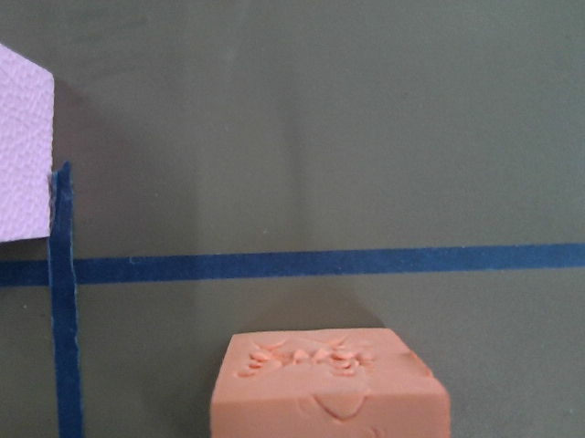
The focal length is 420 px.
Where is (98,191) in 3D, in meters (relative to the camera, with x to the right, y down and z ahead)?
(-0.074, -0.011, 0.162)

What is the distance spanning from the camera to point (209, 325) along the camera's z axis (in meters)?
0.17

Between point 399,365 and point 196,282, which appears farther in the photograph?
point 196,282

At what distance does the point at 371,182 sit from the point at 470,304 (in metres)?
0.06

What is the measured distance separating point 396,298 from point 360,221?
0.03m

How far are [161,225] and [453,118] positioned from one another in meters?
0.12

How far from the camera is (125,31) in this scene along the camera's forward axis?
6.29 inches

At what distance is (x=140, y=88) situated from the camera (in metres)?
0.16

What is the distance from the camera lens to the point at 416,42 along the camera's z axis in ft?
0.55

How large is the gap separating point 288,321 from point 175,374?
48 mm

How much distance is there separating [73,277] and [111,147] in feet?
0.17

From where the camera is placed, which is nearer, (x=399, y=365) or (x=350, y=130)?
(x=399, y=365)

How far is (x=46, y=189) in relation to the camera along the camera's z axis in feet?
0.51

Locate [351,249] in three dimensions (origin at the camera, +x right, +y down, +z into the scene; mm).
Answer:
(23, 11, 168)

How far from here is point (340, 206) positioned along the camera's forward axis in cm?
16.7

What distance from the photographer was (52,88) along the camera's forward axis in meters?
0.16

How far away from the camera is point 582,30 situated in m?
0.17

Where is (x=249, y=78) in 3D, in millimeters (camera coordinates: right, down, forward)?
(-16, -55, 163)

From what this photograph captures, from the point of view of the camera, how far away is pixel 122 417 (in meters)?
0.16

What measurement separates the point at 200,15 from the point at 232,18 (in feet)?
0.04

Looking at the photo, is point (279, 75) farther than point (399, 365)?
Yes
